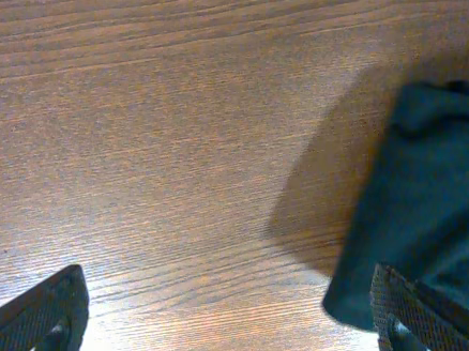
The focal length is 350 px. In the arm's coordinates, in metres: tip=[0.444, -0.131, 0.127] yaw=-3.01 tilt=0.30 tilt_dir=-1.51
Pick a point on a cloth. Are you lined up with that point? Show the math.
Cloth: at (463, 217)
Spot straight below the gripper: (226, 177)
Offset right in the picture ≈ 0.148 m
Offset up in the picture ≈ -0.021 m
Picture right, in the arm's axes = (cos(yaw), sin(yaw)) = (cos(-3.01), sin(-3.01)) = (-0.991, -0.131)
Picture up, in the arm's axes = (-sin(yaw), cos(yaw)) = (0.131, -0.991)
Move = offset right * picture right + offset up * picture up = 0.148 * (-0.991, -0.131) + (-0.021) * (0.131, -0.991) = (-0.149, 0.001) m
New position = tip + move = (0.444, -0.131) + (-0.149, 0.001) = (0.295, -0.130) m
Distance to move = sqrt((-0.149)^2 + 0.001^2) = 0.149 m
Lined up (within 0.02 m)? 0.149 >= 0.02, so no
